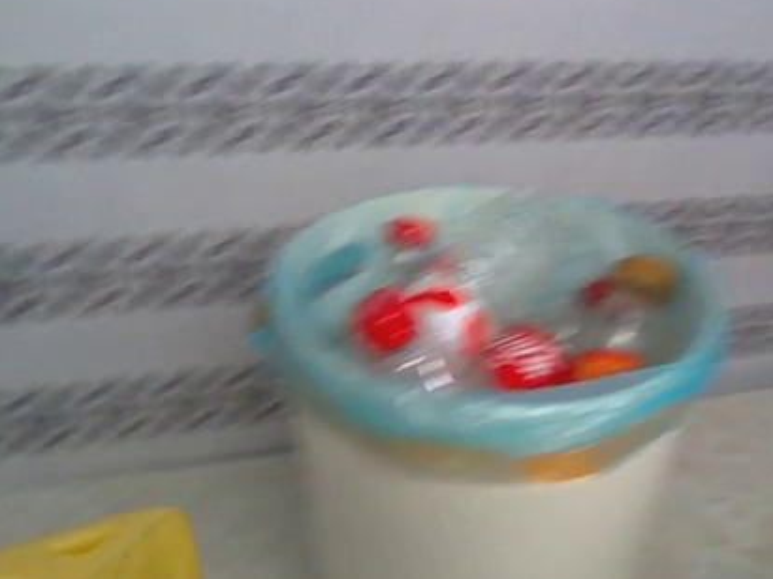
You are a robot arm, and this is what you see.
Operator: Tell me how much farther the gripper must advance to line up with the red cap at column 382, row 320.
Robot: 222 millimeters
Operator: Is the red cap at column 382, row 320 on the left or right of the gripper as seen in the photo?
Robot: Left
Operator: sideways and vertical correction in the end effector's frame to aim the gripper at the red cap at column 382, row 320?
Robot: Left by 54 millimeters; down by 91 millimeters
